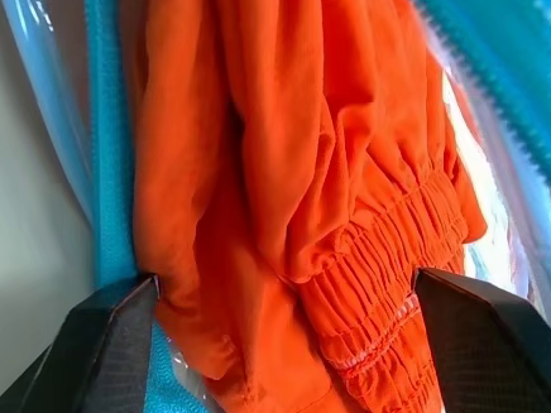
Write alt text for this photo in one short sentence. Two dark gripper fingers reach toward a bright orange garment with gathered elastic, inside a clear bag with blue trim.
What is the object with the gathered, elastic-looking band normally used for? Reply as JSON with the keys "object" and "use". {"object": "garment", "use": "being worn as clothing"}
How far is the orange cloth at x=290, y=182 from me, looking through this camera in mm? Just the number. 92
What is the distance between the camera and the spot at x=144, y=215 in mm? Just the number. 87
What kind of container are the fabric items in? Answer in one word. Bag
Which object lies further away from the lens, the spot at x=472, y=287 or the spot at x=365, y=227? spot at x=365, y=227
